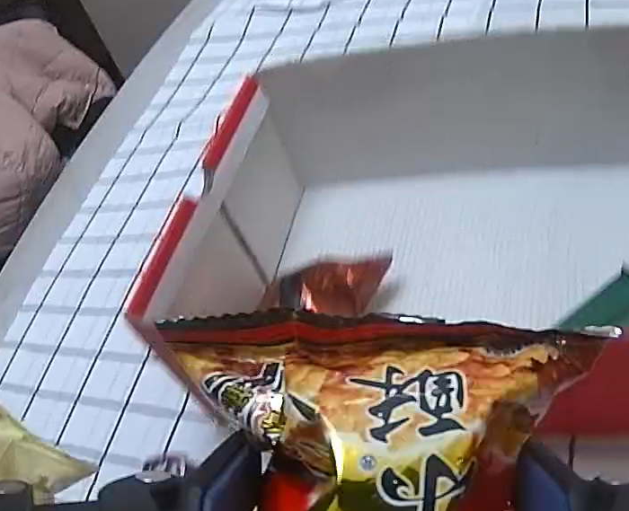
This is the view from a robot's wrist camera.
the point at 137,17 depth estimate (centimeters): 133.8
the point at 54,71 z distance from camera (centimeters): 115.3
camera range to the point at 555,66 (centimeters): 38.0
the point at 414,438 depth estimate (centimeters): 10.4
depth to the point at 545,187 (centimeters): 43.0
